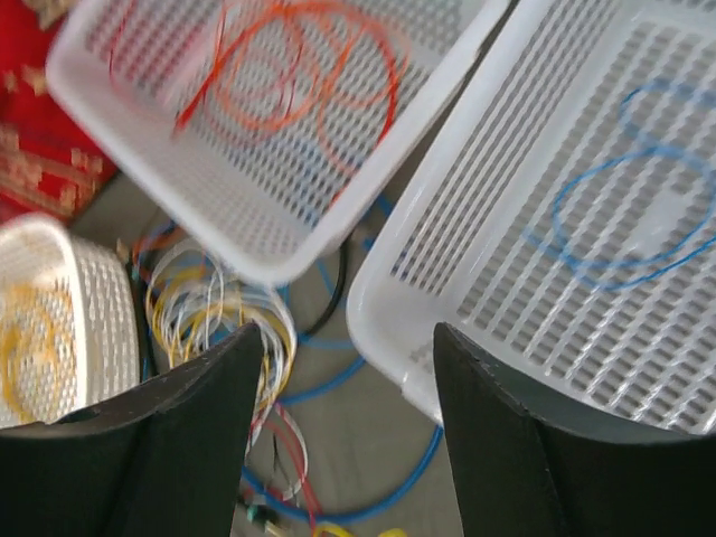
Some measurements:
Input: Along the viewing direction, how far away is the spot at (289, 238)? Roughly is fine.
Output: 14 inches
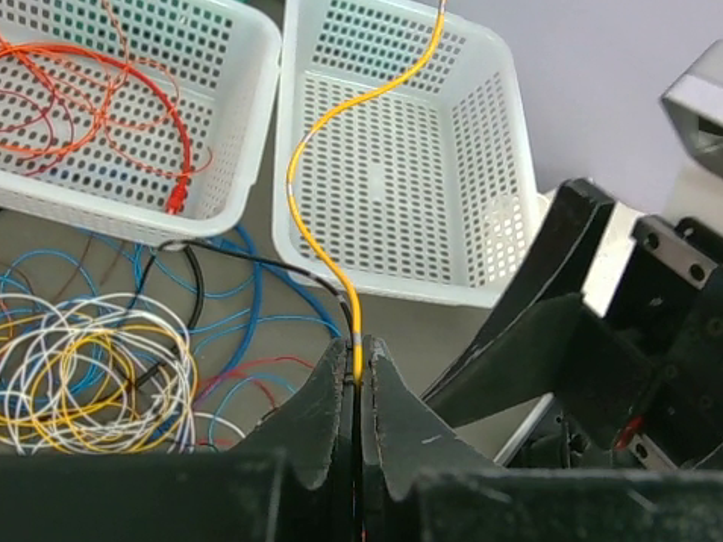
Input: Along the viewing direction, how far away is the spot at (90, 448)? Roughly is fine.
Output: 18 inches
